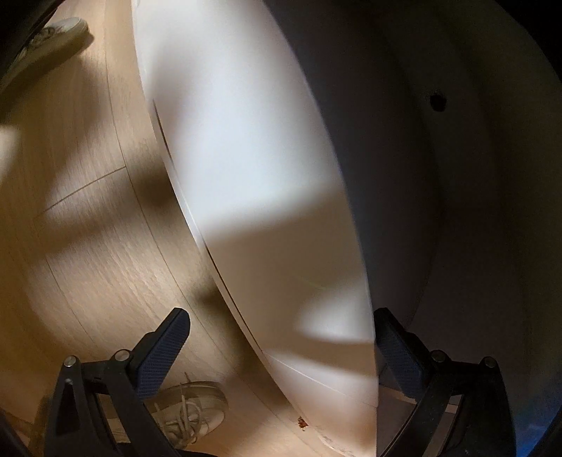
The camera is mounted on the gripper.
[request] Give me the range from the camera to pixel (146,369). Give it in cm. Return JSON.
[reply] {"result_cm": 5.8}
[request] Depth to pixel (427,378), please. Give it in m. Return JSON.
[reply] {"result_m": 0.055}
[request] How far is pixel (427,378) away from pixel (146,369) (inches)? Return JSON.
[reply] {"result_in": 4.1}
